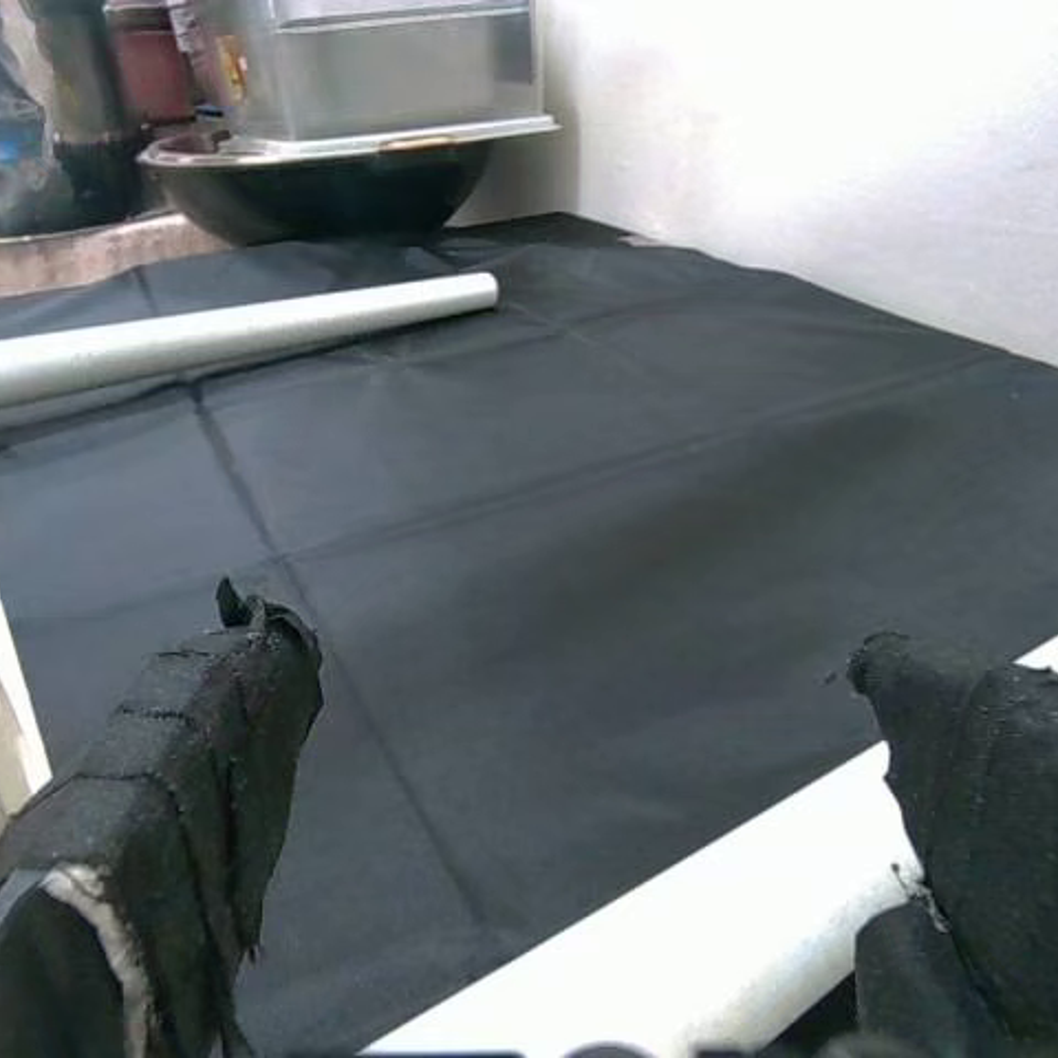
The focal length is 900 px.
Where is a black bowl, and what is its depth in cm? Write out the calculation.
Position in the image: (404, 192)
Edge pixels: (161, 186), (465, 196)
Size in the image = sqrt((465 - 161)^2 + (196 - 186)^2) = 304 px
True size: about 29.0 cm
Depth = focal length * true size / size in the image = 900 * 29.0 / 304 = 85.9 cm
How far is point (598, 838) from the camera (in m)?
0.228
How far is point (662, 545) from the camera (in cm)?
36.4
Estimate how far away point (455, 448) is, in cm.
45.5
